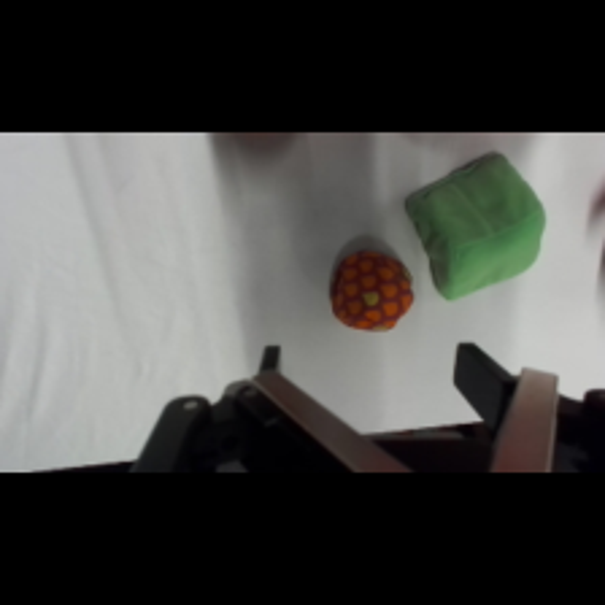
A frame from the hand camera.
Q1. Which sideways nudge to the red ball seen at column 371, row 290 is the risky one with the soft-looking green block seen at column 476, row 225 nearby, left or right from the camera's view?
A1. right

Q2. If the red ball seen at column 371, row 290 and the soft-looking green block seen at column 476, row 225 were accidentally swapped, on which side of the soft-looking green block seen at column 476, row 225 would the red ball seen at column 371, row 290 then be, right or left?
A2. right

